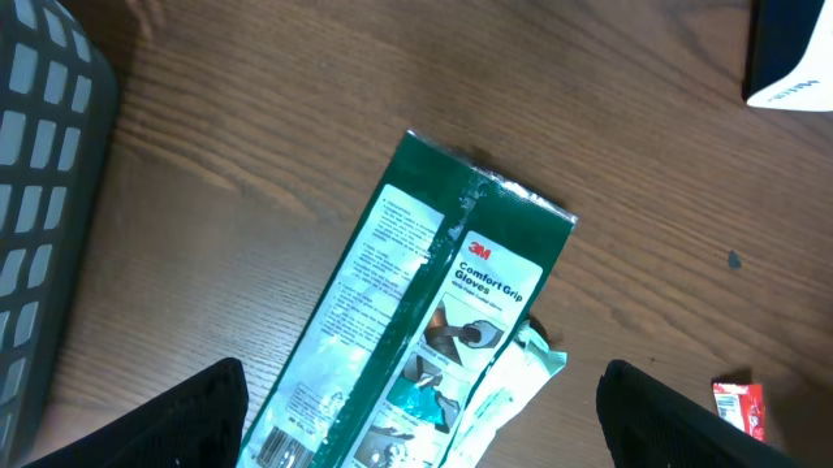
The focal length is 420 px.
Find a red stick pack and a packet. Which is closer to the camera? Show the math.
Red stick pack: pixel (738, 398), depth ~ 34.3 cm
Packet: pixel (458, 239), depth ~ 29.9 cm
Comparison: 29.9 < 34.3
Closer to the camera: packet
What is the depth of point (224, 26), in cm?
30.4
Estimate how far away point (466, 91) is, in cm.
31.9
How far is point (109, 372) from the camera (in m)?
0.310
